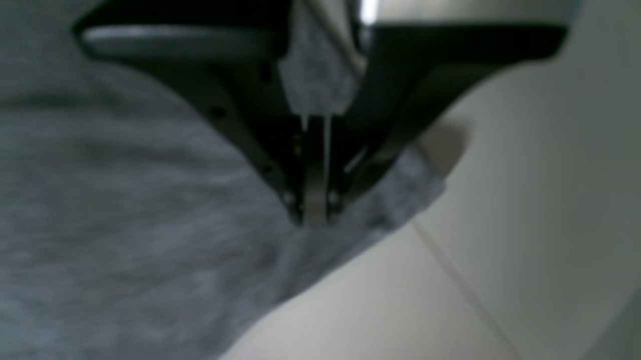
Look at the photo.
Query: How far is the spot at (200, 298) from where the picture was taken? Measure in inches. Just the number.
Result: 5.6
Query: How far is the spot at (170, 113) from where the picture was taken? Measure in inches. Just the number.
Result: 5.1
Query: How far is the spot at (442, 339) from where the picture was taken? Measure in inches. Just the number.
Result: 6.4
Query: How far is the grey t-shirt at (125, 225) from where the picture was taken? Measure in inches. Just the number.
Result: 5.2
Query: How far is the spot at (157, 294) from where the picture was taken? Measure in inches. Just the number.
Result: 5.4
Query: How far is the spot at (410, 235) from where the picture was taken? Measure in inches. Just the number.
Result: 6.0
